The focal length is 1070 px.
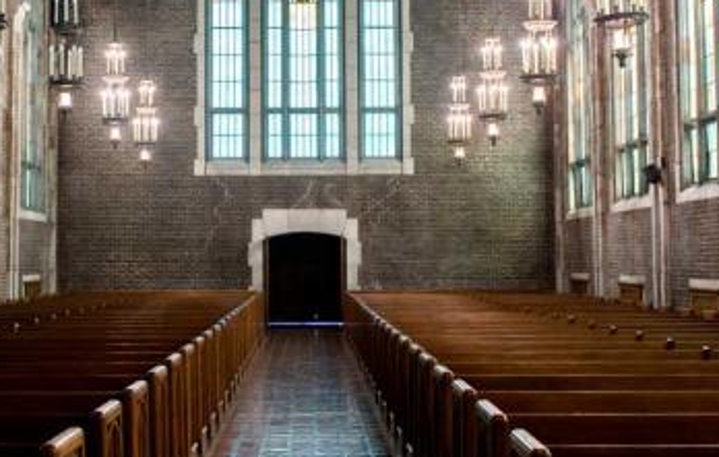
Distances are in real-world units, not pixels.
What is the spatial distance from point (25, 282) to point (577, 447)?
1715 cm

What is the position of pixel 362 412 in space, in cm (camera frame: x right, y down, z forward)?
(2, 175, 1021)

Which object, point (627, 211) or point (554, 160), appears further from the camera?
point (554, 160)

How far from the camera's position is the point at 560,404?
15.8ft

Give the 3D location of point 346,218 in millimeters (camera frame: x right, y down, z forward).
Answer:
(-294, -214, 21892)

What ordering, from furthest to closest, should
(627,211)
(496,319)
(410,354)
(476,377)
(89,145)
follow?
(89,145), (627,211), (496,319), (410,354), (476,377)

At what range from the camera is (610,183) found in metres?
18.3

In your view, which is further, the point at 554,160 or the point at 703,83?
the point at 554,160

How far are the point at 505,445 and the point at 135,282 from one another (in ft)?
59.8

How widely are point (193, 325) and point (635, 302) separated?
25.7 ft

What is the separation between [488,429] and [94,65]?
19.0 meters

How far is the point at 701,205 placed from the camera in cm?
1401

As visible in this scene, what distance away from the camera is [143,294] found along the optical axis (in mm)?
19719

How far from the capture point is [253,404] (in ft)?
35.5

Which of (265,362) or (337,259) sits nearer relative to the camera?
(265,362)

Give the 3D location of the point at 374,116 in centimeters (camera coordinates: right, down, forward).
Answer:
(30, -231, 2209)

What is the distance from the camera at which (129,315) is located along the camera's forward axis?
39.8 feet

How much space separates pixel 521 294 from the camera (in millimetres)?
19236

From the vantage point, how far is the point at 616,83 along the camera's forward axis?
1802 centimetres

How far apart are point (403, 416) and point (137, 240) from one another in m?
14.4

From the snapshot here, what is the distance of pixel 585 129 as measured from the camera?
2027 centimetres

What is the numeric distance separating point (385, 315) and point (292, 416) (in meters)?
3.07

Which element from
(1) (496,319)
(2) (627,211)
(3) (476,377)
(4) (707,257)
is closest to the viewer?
(3) (476,377)
